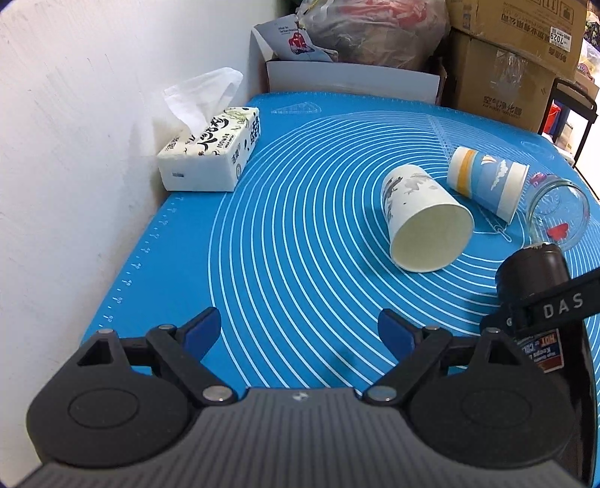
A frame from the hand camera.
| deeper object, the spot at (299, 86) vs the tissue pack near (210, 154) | spot at (299, 86) |
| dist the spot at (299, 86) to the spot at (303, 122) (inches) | 7.5 |
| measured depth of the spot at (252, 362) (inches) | 6.9 |
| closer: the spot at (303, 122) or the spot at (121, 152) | spot at (121, 152) |
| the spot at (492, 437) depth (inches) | 1.5 |
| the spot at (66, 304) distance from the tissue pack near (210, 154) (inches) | 8.0 |
